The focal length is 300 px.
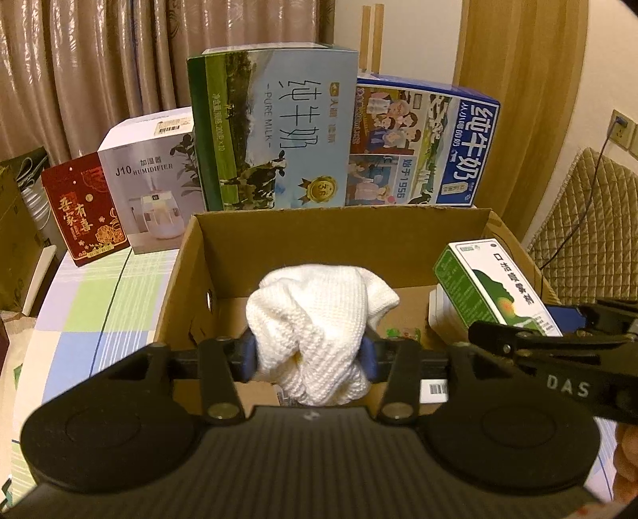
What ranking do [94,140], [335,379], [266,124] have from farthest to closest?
[94,140] → [266,124] → [335,379]

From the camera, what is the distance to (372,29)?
0.647 m

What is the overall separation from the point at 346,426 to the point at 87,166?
1.358 feet

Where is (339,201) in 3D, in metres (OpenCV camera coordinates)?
(0.039, -0.077, 0.432)

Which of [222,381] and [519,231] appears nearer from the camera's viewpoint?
[222,381]

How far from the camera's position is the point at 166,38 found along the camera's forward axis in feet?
2.629

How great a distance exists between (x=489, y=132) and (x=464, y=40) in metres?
0.185

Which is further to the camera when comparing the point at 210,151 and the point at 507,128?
the point at 507,128

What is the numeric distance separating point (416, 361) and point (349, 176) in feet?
1.298

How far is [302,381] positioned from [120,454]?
0.094 meters

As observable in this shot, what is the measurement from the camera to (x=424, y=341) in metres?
0.308

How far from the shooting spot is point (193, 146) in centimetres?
31.5

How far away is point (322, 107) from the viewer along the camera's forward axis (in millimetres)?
326

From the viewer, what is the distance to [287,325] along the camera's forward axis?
0.123m

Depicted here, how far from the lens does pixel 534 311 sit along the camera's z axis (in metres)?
0.149

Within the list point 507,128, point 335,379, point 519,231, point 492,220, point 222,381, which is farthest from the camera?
point 519,231

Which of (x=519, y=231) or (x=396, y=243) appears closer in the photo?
(x=396, y=243)

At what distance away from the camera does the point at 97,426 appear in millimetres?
43

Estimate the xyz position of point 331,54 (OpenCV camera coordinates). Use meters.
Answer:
(0.020, -0.226, 0.281)

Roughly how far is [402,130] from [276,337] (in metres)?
0.391

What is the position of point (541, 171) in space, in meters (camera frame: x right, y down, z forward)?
(0.662, -0.237, 0.647)

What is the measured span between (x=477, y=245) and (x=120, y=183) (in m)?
0.393

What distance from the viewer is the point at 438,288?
307 mm
